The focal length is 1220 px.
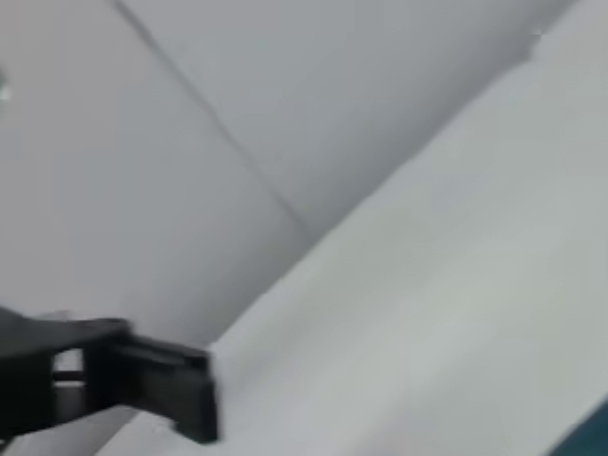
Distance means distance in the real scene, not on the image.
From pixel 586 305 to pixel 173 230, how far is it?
44.6 cm

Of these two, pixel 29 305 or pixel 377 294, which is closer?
pixel 377 294

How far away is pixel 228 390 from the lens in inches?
31.89

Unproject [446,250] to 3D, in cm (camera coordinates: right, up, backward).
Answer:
(8.7, -1.4, -74.9)

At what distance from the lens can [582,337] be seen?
557mm

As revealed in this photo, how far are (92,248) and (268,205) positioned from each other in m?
0.143

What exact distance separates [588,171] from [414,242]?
139 mm

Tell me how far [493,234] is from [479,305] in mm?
76

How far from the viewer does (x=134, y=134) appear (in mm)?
939

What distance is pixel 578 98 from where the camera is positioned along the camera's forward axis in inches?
31.67

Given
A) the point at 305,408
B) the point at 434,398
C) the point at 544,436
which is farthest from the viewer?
the point at 305,408

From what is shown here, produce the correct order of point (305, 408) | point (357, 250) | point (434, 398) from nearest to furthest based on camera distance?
1. point (434, 398)
2. point (305, 408)
3. point (357, 250)

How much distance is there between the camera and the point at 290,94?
96.9 cm

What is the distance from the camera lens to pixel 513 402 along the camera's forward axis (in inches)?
21.65

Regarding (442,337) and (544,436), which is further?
(442,337)

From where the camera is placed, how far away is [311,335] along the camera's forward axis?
790 millimetres

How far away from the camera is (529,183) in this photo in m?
0.747

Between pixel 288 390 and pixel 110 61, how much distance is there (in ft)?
1.057

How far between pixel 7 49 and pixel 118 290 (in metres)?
0.198

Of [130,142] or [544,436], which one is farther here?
[130,142]

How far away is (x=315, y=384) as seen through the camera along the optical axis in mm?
719

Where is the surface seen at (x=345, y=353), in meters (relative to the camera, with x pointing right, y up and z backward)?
(0.025, -0.075, -0.725)

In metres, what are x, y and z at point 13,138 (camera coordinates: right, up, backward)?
(-0.216, 0.066, -0.913)
